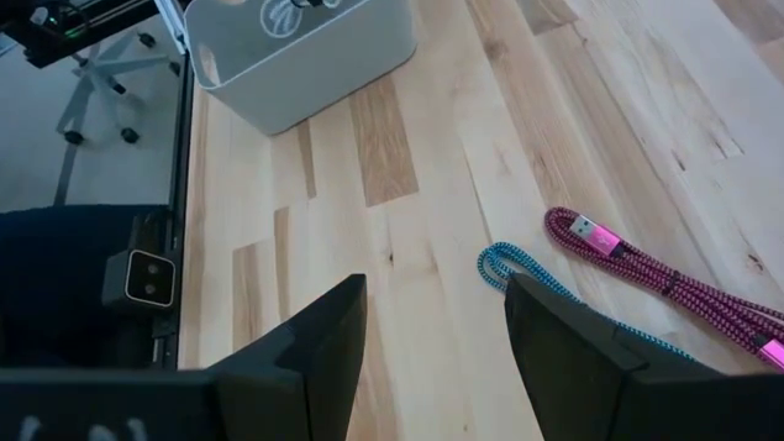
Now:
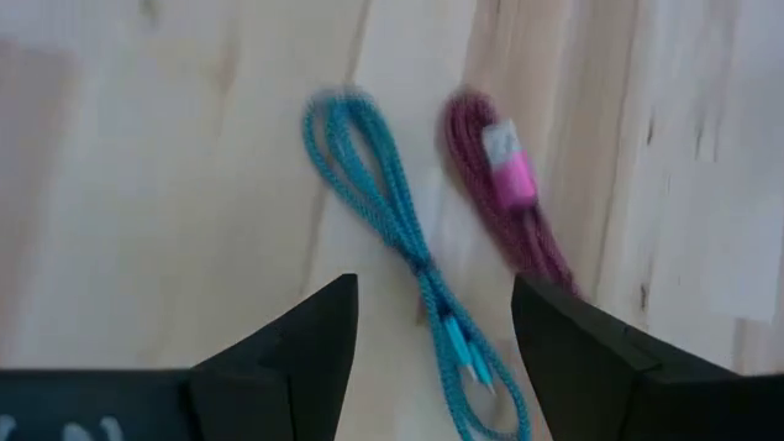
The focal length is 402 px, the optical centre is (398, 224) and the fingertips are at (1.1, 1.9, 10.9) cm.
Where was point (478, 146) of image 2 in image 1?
[572, 233]
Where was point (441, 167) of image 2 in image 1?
[562, 255]
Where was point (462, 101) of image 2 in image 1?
[549, 216]
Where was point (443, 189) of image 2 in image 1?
[570, 265]
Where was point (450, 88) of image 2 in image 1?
[541, 213]
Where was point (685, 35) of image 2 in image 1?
[662, 100]
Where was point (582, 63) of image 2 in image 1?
[607, 156]
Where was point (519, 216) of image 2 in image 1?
[619, 255]
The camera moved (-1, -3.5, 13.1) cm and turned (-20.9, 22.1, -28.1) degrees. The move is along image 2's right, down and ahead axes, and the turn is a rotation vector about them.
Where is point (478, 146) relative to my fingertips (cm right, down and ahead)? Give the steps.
Match in image 1: (572, 233)
Lens distortion: small
Without the rotation = (572, 233) rotated by (20.9, -22.1, 28.1) degrees = (426, 133)
Parallax in x = 426 - 478 = -52 px
Pixels from centre = 426 - 398 = 28 px
Depth = (focal length · move right - pixels from centre · move ahead) / parallax = (402 · (-1) - 28 · 13.1) / (-52) = (-402 - 366.8) / (-52) = -768.8 / (-52) = 14.8 cm
Right of the camera = (x - centre x) · depth / focal length = (478 - 398) · 14.8 / 402 = 2.9 cm
Down from the camera = (y - centre y) · depth / focal length = (146 - 224) · 14.8 / 402 = -2.9 cm
From the fingertips = (right, down, depth) - fingertips = (2.9, -2.9, 14.8) - (1.1, 1.9, 10.9) = (1.8, -4.8, 3.9) cm
Would the fingertips close on that exact spot? no
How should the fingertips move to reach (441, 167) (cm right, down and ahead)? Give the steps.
Match in image 1: (562, 255)
Lens distortion: small, but there's too little parallax to triangulate reliably
Depth ≈ 16.7 cm
Right of the camera = (x - centre x) · depth / focal length = (441 - 398) · 16.7 / 402 = 1.8 cm
Down from the camera = (y - centre y) · depth / focal length = (167 - 224) · 16.7 / 402 = -2.4 cm
From the fingertips = (right, down, depth) - fingertips = (1.8, -2.4, 16.7) - (1.1, 1.9, 10.9) = (0.7, -4.3, 5.8) cm
Would the fingertips close on that exact spot? no
